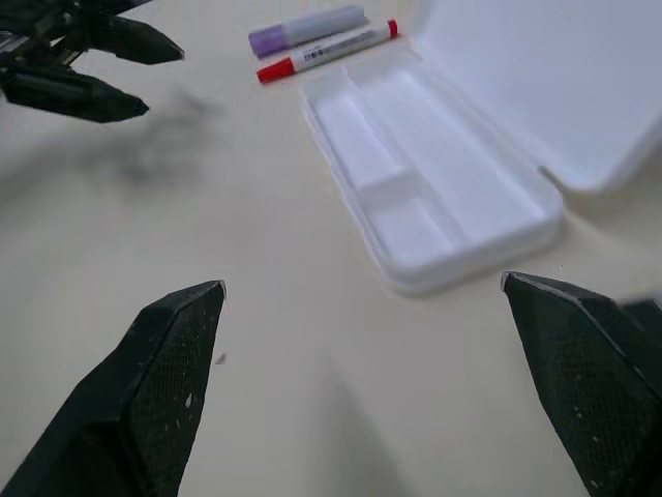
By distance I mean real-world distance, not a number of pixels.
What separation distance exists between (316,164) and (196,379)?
7.64 inches

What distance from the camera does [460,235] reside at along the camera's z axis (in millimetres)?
193

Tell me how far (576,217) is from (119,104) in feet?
0.925

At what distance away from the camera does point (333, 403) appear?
0.505 ft

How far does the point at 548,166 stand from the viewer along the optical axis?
20.5 centimetres

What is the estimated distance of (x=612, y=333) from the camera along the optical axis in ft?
0.212

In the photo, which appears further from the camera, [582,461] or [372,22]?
[372,22]

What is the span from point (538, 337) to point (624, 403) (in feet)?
0.086

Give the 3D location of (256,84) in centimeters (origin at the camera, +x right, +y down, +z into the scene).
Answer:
(-6.2, -14.6, 35.1)

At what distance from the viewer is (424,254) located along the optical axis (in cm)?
19.0

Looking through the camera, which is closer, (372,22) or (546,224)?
(546,224)

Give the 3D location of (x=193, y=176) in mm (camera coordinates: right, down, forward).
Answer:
(-92, -52, 280)

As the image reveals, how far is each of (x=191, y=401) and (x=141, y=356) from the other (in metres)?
0.019

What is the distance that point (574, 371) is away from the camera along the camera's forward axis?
0.239 ft

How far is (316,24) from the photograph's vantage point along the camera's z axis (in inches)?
15.22

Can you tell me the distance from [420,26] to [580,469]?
353 mm

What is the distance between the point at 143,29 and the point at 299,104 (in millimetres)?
132

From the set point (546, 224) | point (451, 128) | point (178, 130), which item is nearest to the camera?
point (546, 224)

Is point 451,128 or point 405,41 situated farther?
point 405,41

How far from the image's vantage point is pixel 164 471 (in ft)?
0.216

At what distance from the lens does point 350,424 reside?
0.148 m

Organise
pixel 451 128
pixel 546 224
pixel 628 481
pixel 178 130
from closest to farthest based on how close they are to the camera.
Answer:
pixel 628 481, pixel 546 224, pixel 451 128, pixel 178 130

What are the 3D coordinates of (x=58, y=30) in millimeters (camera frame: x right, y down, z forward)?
(-185, -153, 276)
